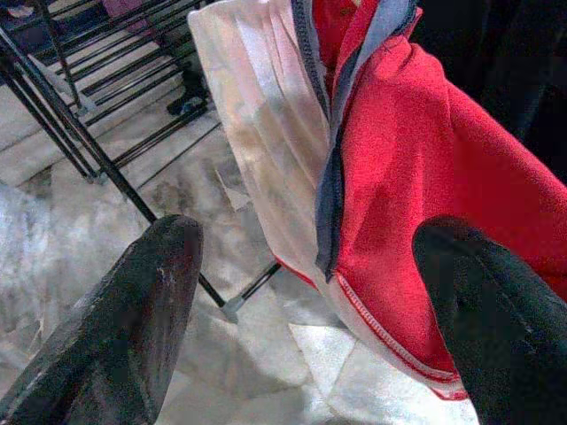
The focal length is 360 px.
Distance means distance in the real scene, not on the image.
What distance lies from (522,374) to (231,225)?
0.928m

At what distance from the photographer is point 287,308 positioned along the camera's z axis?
82.9 cm

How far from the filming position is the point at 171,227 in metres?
0.083

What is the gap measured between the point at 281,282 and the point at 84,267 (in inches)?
20.21

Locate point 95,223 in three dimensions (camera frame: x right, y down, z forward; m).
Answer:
(-0.543, 0.034, 1.019)

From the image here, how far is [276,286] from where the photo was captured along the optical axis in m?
0.866

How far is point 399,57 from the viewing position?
14.7cm

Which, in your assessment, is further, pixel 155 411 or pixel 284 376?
pixel 284 376

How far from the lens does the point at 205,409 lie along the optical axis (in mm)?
716

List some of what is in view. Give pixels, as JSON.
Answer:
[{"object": "shirt", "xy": [424, 177]}]

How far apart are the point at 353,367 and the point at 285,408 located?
15.6 centimetres

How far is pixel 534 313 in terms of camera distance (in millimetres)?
60

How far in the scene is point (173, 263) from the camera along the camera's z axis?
0.075 m

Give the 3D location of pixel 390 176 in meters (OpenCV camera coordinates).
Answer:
(0.043, -0.015, 0.151)

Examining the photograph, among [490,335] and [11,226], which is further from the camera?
[11,226]

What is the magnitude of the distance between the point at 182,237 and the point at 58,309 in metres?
0.972

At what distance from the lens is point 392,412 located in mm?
661

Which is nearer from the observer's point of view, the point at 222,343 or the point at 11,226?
the point at 222,343
